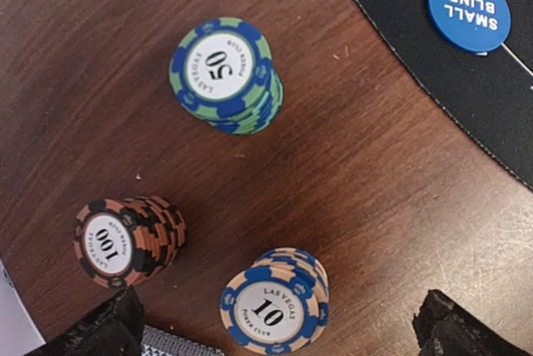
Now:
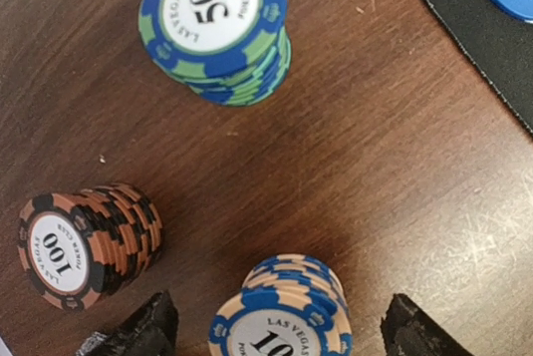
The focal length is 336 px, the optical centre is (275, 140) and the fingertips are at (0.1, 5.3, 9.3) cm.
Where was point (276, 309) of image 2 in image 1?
[270, 281]
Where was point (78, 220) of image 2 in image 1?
[125, 218]
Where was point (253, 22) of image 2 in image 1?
[249, 78]
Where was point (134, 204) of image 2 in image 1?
[165, 210]
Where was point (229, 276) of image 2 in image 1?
[238, 266]
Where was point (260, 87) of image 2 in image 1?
[259, 120]
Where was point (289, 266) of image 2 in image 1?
[282, 254]
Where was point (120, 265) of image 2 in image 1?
[155, 253]
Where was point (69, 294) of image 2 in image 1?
[115, 275]
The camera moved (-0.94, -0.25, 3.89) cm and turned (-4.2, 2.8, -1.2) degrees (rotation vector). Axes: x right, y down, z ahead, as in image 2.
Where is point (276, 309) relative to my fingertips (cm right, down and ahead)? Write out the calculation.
Same point in image 1: (270, 281)
Lens distortion: large, but it mostly cancels out here
Without the rotation = (270, 281) rotated by (4.2, -2.8, 1.2) degrees = (251, 253)
Disparity in y = 253 - 309 = -56 px
Pixels from centre = 253 - 140 = 113 px
Depth = (focal length × move down - pixels from centre × move ahead) / disparity = (336 × (-0.25) - 113 × 3.89) / (-56) = (-84 - 439.57) / (-56) = -523.57 / (-56) = 9.3 cm
Right of the camera ≈ 0.0 cm
Down from the camera ≈ 5.1 cm
From the fingertips = (right, down, depth) - fingertips = (0.0, 5.1, 9.3) - (0.1, 5.3, 9.3) = (-0.1, -0.2, 0.0) cm
Between the fingers? yes
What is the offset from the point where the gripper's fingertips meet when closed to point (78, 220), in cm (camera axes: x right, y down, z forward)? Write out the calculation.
Same point in image 1: (125, 218)
Lens distortion: too large to triangulate
Depth by eye ≈ 8.7 cm
Right of the camera ≈ -6.0 cm
Down from the camera ≈ 2.4 cm
From the fingertips = (right, down, depth) - fingertips = (-6.0, 2.4, 8.7) - (0.1, 5.3, 9.3) = (-6.1, -2.9, -0.6) cm
Between the fingers? no
